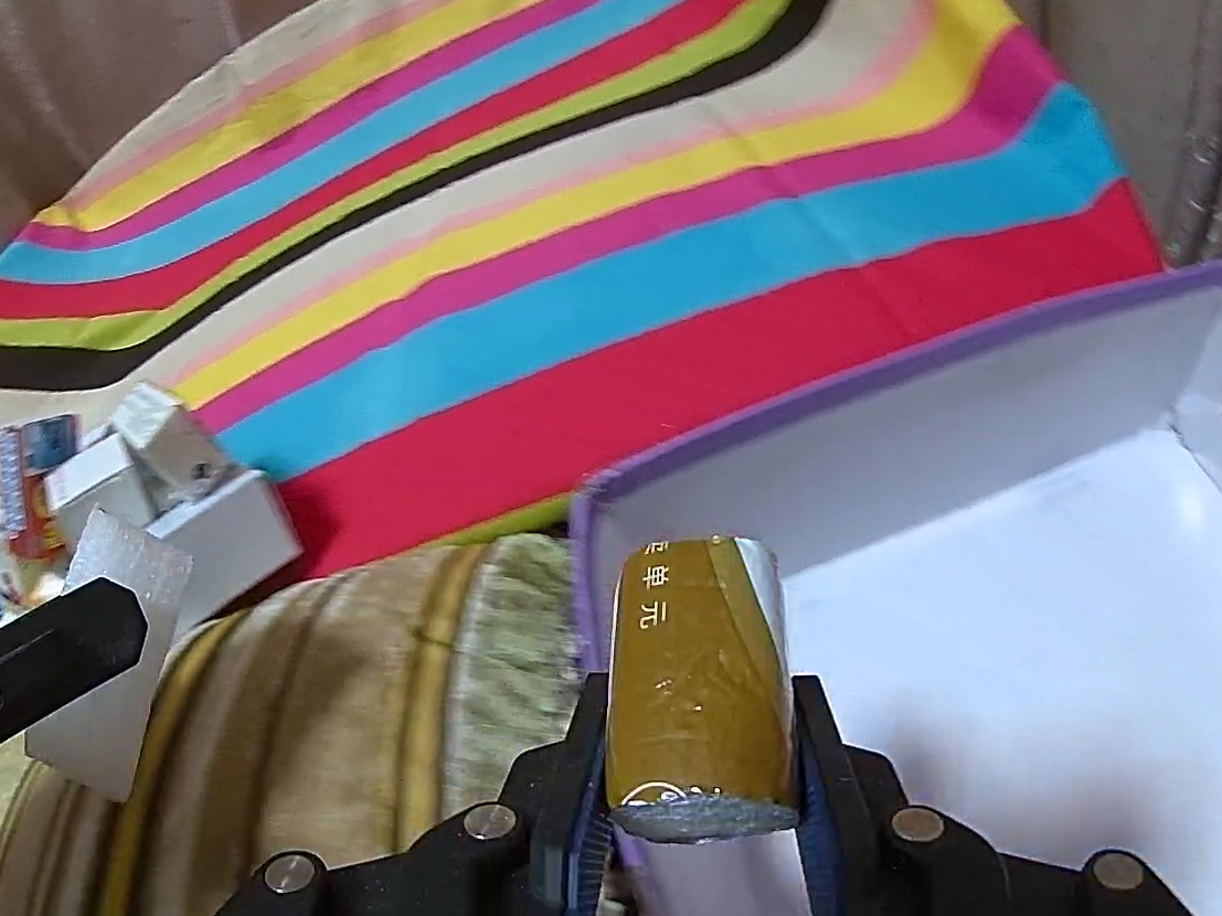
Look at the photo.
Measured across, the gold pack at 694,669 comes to 2.7cm.
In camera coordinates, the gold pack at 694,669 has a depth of 9.5cm.
